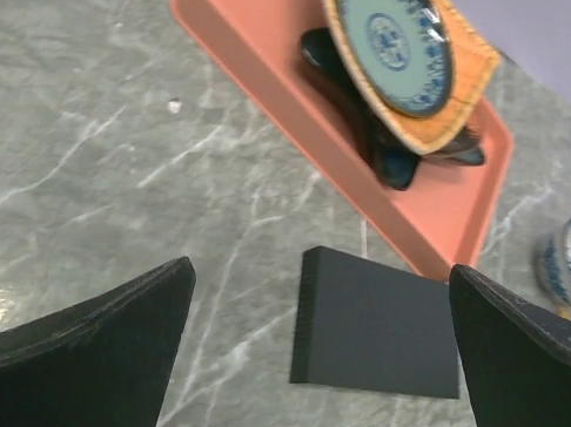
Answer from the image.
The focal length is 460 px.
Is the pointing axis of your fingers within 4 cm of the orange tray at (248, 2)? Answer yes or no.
no
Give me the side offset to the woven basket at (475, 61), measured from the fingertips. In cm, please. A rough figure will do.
14 cm right
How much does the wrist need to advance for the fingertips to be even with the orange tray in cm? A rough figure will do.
30 cm
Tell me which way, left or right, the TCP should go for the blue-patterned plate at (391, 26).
right
